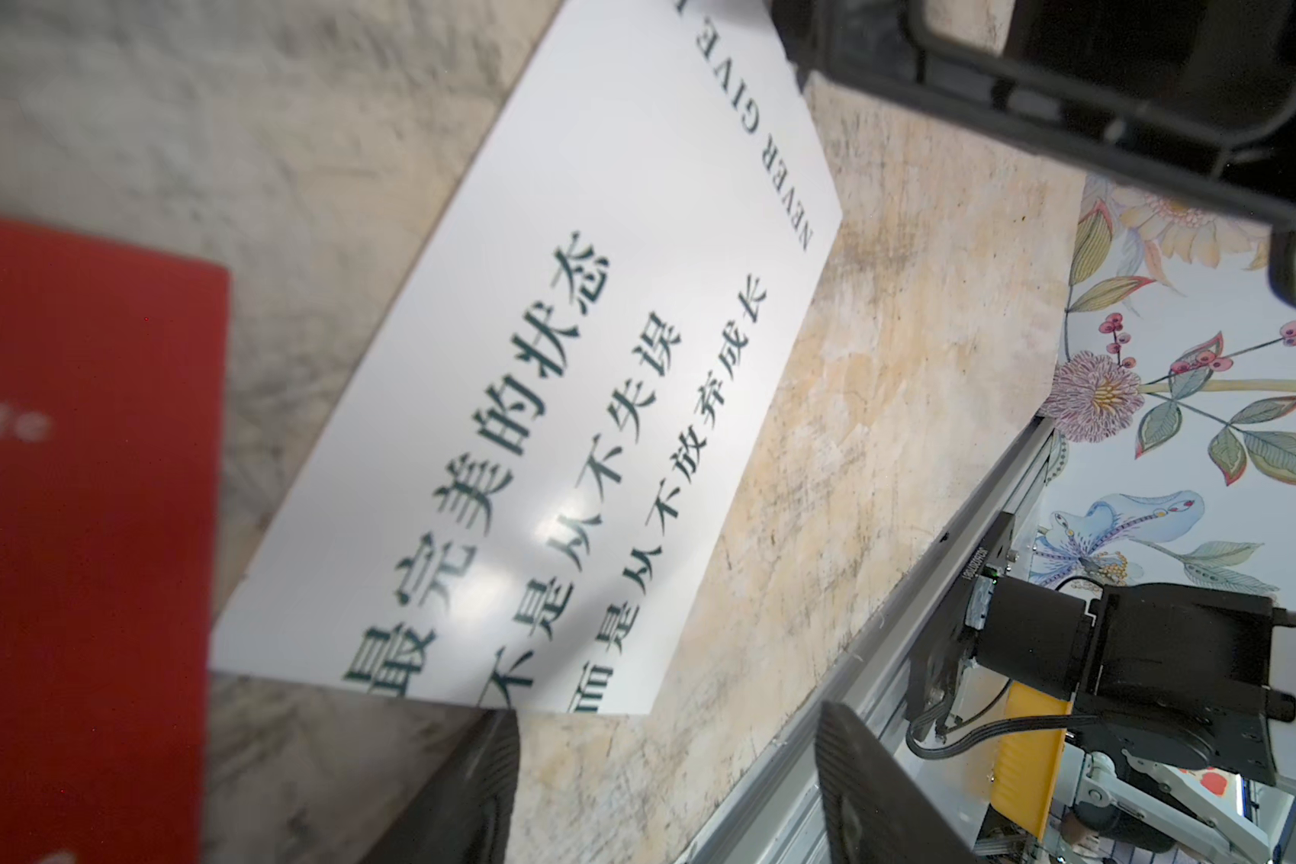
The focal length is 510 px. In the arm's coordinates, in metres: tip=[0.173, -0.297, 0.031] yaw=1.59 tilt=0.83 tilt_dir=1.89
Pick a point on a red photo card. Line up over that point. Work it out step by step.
Red photo card: pixel (84, 326)
Spot straight below the gripper: (589, 674)
Error right in the picture: about -0.061 m
Error up in the picture: about 0.071 m
Picture right, in the arm's axes = (cos(yaw), sin(yaw)) = (cos(1.59), sin(1.59)) = (-0.019, 1.000)
Picture up, in the arm's axes = (-sin(yaw), cos(yaw)) = (-1.000, -0.019)
Move = error right * picture right + error up * picture up = -0.061 * (-0.019, 1.000) + 0.071 * (-1.000, -0.019) = (-0.070, -0.062) m
Target = tip + move = (0.173, -0.297) + (-0.070, -0.062) = (0.103, -0.359) m
Length of the move = sqrt((-0.070)^2 + (-0.062)^2) = 0.094 m
Already lined up (within 0.02 m)? 0.094 >= 0.02, so no
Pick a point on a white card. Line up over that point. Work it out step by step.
White card: pixel (638, 223)
Spot straight below the gripper: (589, 674)
Error right in the picture: about 0.015 m
Error up in the picture: about 0.088 m
Picture right, in the arm's axes = (cos(yaw), sin(yaw)) = (cos(1.59), sin(1.59)) = (-0.019, 1.000)
Picture up, in the arm's axes = (-sin(yaw), cos(yaw)) = (-1.000, -0.019)
Move = error right * picture right + error up * picture up = 0.015 * (-0.019, 1.000) + 0.088 * (-1.000, -0.019) = (-0.088, 0.013) m
Target = tip + move = (0.173, -0.297) + (-0.088, 0.013) = (0.085, -0.284) m
Length of the move = sqrt((-0.088)^2 + 0.013^2) = 0.089 m
Already lined up (within 0.02 m)? 0.089 >= 0.02, so no
